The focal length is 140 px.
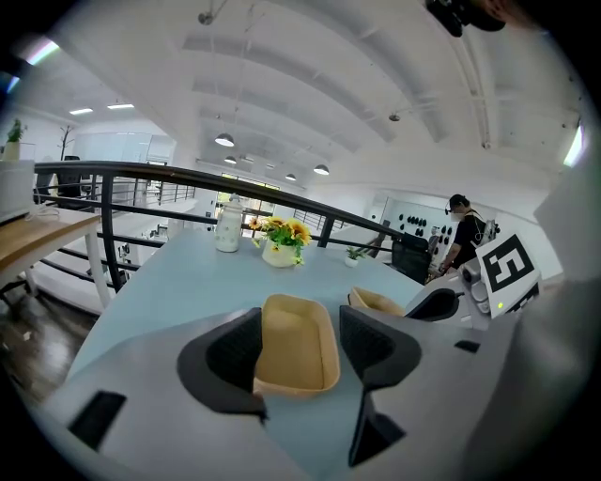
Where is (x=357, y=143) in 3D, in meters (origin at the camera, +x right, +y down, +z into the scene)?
(1.757, -3.054, 3.833)

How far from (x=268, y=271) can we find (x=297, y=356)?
27.0 centimetres

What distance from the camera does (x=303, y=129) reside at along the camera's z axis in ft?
12.02

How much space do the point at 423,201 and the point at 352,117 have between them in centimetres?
364.1

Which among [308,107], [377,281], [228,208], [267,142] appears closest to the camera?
[228,208]

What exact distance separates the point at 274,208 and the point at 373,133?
4.30 metres

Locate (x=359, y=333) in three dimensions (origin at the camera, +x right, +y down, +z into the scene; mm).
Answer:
(31, 51, 67)

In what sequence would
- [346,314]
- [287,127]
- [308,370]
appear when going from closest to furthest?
1. [346,314]
2. [308,370]
3. [287,127]

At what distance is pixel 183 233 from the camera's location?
0.47 meters

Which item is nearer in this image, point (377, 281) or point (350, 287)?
point (350, 287)

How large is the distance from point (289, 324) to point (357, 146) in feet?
17.19

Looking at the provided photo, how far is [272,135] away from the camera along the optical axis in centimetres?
407.3

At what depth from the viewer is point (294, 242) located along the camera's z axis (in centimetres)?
43.1

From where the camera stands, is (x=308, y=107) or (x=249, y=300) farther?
(x=308, y=107)

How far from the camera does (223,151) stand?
4653 millimetres

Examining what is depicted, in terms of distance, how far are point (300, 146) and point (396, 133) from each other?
308.2 centimetres

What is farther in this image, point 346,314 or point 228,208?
point 228,208

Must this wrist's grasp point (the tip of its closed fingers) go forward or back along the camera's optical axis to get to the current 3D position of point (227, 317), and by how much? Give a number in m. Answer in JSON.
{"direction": "back", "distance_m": 0.038}

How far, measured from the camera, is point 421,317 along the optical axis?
162 millimetres

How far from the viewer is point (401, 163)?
11.369 ft

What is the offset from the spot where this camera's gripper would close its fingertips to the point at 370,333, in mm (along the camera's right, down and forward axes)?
(25, -8, -52)

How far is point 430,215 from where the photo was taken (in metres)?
3.87

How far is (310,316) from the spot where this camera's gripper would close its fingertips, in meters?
0.18

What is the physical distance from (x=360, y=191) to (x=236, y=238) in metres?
5.33

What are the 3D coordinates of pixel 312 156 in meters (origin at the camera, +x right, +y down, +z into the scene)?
(0.399, -3.174, 4.962)

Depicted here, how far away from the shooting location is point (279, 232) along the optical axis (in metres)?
0.43

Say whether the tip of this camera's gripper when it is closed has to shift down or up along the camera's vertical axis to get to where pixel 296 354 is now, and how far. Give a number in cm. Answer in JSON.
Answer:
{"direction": "down", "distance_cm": 12.0}
